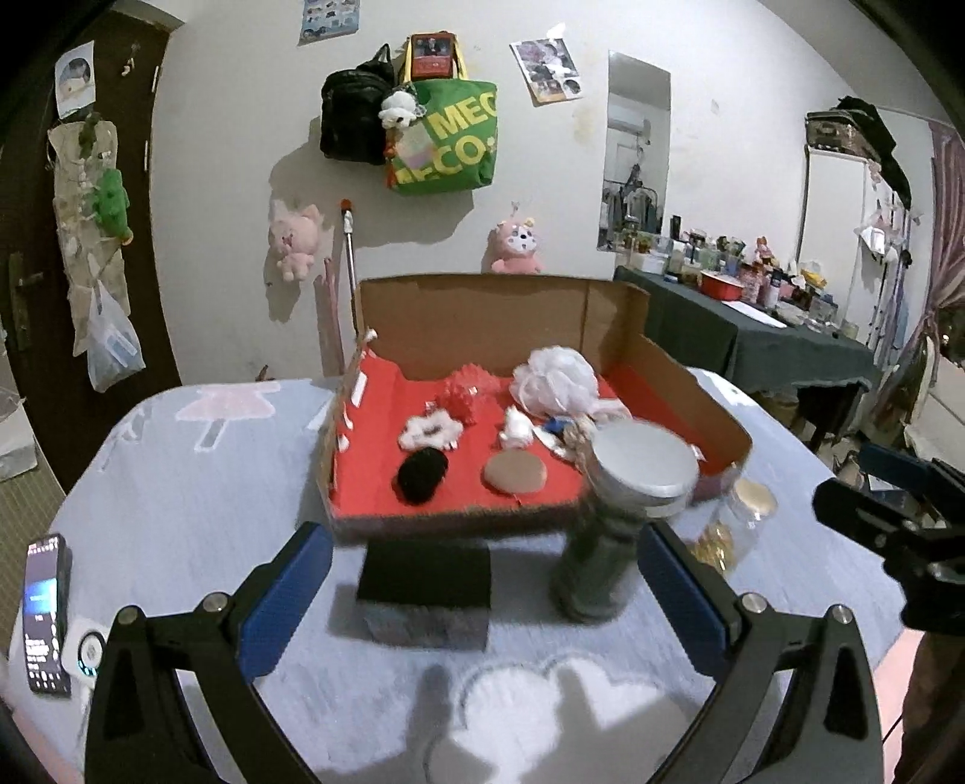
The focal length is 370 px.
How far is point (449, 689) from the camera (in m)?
0.171
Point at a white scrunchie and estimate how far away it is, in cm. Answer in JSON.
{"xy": [430, 429], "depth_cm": 36.4}
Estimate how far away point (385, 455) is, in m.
0.328
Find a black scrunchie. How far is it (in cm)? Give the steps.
Pixel: (422, 477)
Endpoints: (404, 501), (436, 448)
Apparent span = √((436 − 404)² + (501 − 448)²) = 62 px
Real span ≈ 5.0 cm
Depth = focal length × real span ÷ apparent span = 370 × 5.0 ÷ 62 = 29.8 cm
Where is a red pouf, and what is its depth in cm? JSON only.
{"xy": [467, 392], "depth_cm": 36.2}
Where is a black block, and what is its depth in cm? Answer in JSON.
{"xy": [426, 581], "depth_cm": 17.1}
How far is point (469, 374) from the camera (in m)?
0.381
